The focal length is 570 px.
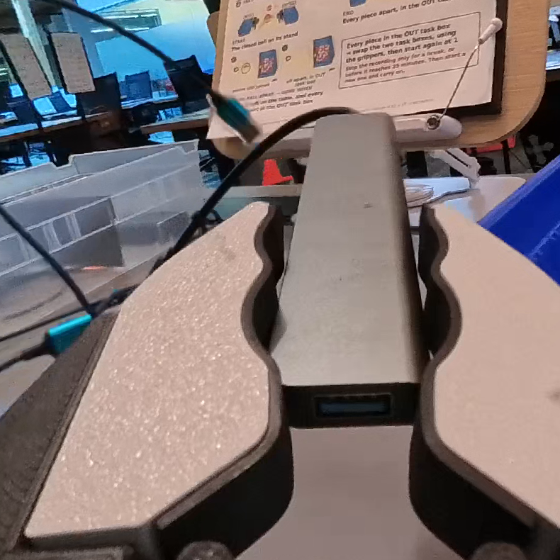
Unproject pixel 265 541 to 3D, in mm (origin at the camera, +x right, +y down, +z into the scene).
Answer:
(-3, 98, 225)

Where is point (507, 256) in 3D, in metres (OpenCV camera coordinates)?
(0.044, -0.005, 0.103)

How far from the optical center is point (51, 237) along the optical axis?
0.52m

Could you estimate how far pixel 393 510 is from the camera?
8.72 inches

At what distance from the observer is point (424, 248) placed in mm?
116

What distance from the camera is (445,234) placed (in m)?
0.11

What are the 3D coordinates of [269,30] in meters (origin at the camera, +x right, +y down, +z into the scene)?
(-0.006, -0.246, 0.552)

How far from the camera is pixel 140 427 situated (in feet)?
0.26

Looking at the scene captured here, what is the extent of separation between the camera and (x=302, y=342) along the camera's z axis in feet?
0.34

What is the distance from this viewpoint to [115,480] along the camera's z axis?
0.237ft

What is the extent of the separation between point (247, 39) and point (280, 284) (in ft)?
1.68

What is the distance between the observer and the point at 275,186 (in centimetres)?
78.8

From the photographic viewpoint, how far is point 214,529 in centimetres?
7.2
